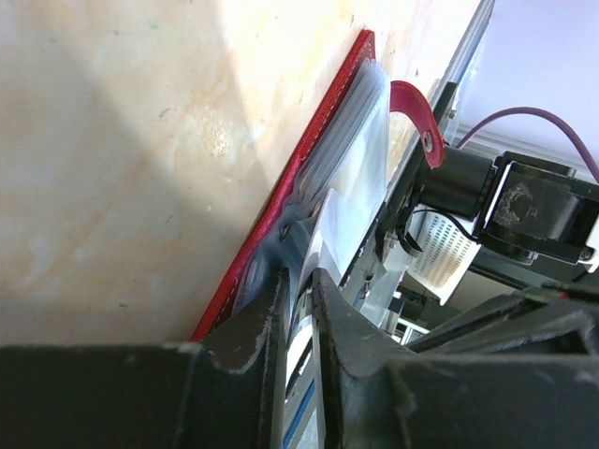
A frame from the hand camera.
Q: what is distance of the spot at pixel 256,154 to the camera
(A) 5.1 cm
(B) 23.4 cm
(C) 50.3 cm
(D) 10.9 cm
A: (D)
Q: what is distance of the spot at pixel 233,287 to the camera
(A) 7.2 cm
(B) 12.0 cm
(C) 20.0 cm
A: (B)
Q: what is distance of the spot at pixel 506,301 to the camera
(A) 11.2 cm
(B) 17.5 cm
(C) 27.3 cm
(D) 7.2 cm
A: (B)
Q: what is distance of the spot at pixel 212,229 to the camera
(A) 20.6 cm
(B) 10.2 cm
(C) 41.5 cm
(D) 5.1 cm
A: (B)
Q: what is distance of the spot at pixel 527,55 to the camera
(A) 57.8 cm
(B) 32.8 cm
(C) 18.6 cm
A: (A)
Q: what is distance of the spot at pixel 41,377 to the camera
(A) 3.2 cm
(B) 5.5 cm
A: (A)
